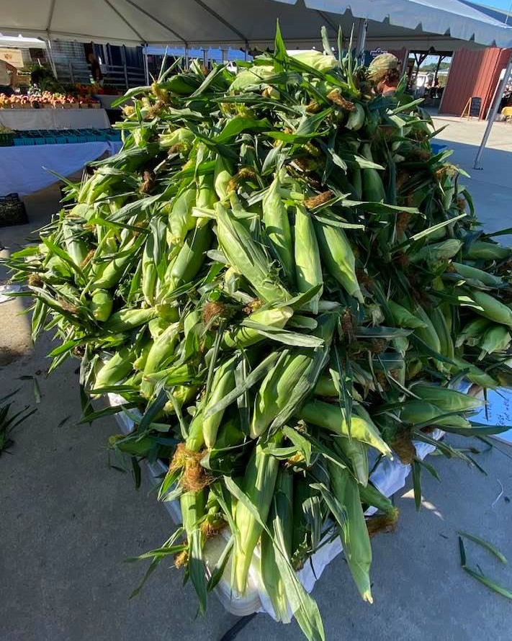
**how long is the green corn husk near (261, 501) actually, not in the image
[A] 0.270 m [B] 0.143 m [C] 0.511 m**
[A]

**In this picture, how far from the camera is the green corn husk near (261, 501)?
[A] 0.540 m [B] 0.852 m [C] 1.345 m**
[B]

